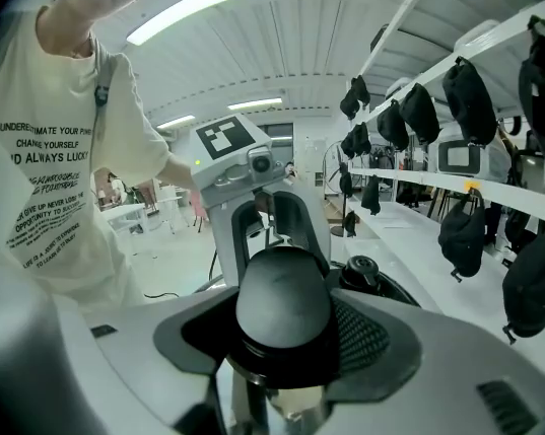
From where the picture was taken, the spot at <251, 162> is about one hundred fifty-one millimetres away.
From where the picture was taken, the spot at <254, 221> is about one hundred eighty-five millimetres away.
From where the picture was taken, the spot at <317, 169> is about four thousand one hundred eighteen millimetres away.
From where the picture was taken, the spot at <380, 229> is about eight hundred seventy-three millimetres away.
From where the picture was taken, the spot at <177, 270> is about one thousand seven hundred eleven millimetres away.
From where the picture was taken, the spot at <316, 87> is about two thousand seven hundred twelve millimetres away.
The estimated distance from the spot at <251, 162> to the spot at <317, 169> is four thousand three hundred sixty-seven millimetres.
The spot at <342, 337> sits sixty-five millimetres from the camera.
